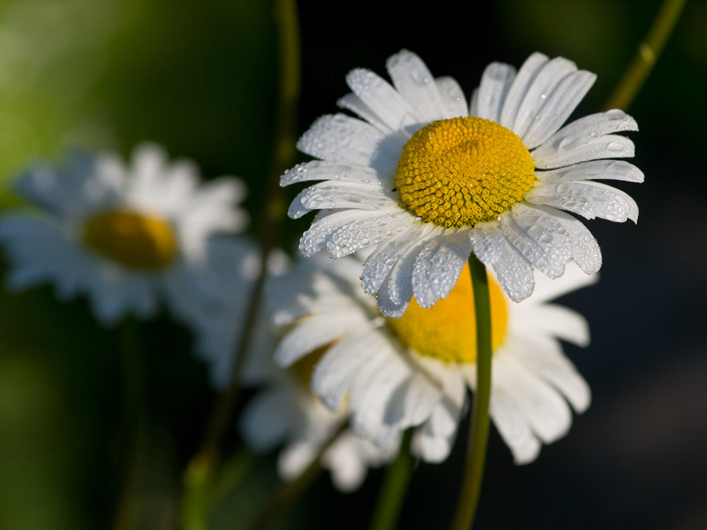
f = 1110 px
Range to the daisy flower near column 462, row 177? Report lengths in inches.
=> 5.1 in.
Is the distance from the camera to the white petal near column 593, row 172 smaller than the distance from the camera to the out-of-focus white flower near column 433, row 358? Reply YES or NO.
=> YES.
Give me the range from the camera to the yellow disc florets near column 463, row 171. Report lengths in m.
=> 0.129 m.
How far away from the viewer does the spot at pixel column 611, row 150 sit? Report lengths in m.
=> 0.125 m.
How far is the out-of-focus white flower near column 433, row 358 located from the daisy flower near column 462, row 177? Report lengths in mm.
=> 30 mm.
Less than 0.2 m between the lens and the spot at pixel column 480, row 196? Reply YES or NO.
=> YES.
